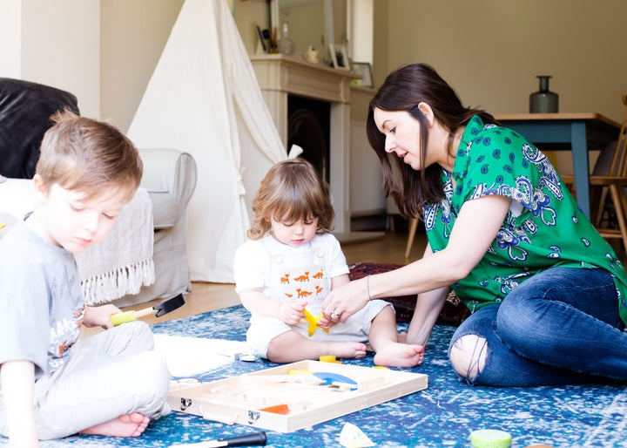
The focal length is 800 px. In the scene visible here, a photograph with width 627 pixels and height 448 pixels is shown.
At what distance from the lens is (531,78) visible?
634cm

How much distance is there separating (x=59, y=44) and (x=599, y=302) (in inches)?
93.0

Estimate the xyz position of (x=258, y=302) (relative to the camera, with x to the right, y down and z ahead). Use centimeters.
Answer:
(-12, 18, 179)

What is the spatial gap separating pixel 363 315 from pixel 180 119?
1701 millimetres

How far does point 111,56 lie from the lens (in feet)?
11.6

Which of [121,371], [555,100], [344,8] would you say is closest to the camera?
[121,371]

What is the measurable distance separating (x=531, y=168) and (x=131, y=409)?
2.84 feet

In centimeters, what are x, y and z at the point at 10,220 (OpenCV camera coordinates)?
(-80, -1, 211)

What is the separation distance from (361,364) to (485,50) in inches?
204

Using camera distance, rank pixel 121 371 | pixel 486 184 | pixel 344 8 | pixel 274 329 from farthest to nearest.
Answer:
pixel 344 8 > pixel 274 329 > pixel 486 184 > pixel 121 371

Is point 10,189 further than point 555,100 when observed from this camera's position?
No

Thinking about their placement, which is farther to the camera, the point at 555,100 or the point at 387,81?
the point at 555,100

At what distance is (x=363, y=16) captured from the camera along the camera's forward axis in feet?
20.6

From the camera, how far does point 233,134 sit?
129 inches

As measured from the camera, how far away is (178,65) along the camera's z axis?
3.38 meters

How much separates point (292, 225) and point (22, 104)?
1.29 metres

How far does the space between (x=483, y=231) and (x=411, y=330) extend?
0.44m

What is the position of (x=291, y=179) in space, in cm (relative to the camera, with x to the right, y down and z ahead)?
(-5, -10, 182)

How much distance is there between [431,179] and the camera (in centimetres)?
170

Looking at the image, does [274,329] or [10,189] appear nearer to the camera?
[274,329]

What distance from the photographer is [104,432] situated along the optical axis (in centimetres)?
122

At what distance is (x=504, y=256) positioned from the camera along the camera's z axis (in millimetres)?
1608

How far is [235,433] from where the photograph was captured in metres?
1.22
